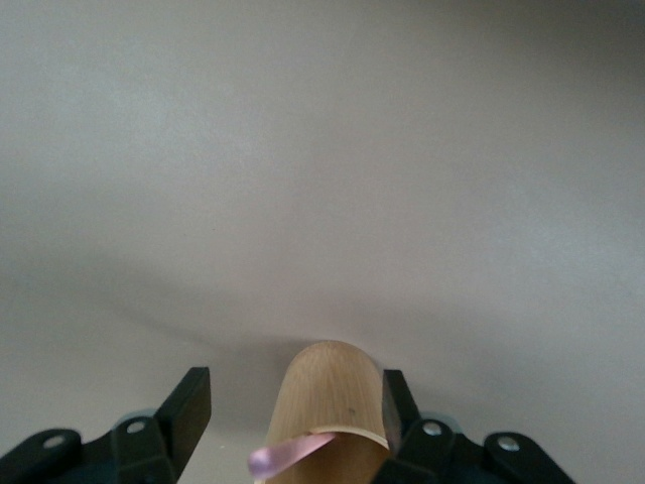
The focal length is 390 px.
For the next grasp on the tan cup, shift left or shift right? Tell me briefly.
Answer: Right, no doubt.
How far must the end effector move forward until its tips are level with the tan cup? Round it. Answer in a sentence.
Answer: It's 3 inches.
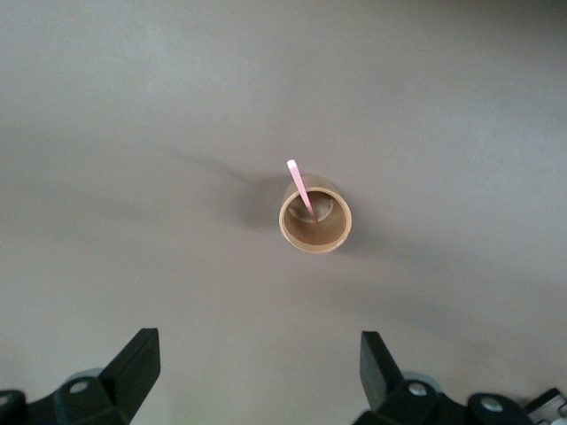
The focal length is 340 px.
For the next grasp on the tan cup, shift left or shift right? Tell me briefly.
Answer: Right, no doubt.
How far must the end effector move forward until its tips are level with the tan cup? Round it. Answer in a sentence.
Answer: It's 11 inches.
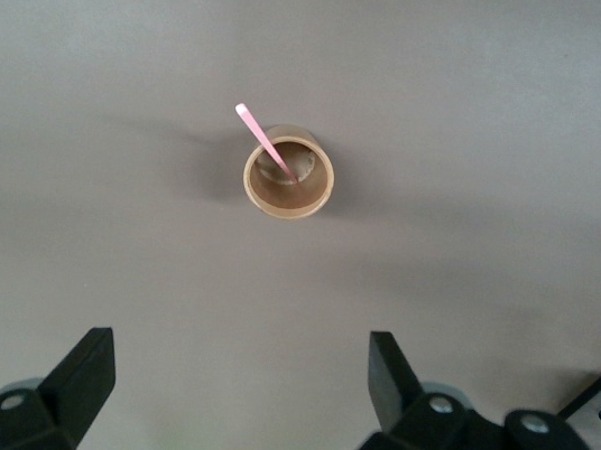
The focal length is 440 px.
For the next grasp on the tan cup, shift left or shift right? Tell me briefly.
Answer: Right, no doubt.
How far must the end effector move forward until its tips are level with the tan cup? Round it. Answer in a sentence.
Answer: It's 12 inches.
